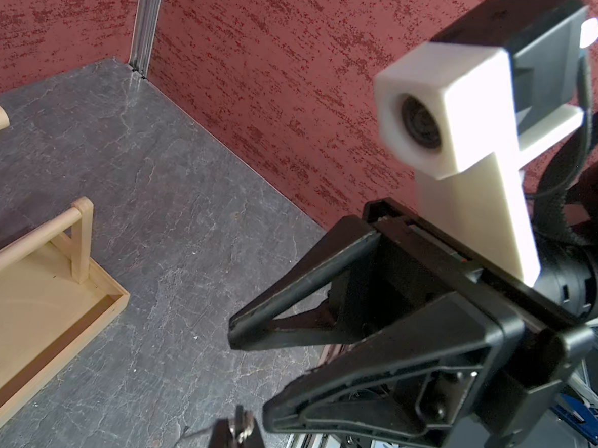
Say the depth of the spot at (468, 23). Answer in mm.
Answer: 117 millimetres, roughly.
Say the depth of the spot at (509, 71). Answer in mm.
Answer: 102 millimetres, roughly.
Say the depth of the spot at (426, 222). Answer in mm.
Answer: 178 millimetres, roughly.
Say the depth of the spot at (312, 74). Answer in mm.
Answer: 689 millimetres, roughly.
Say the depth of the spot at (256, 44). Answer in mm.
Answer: 699 millimetres, roughly.
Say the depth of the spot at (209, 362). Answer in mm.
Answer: 467 millimetres, roughly.
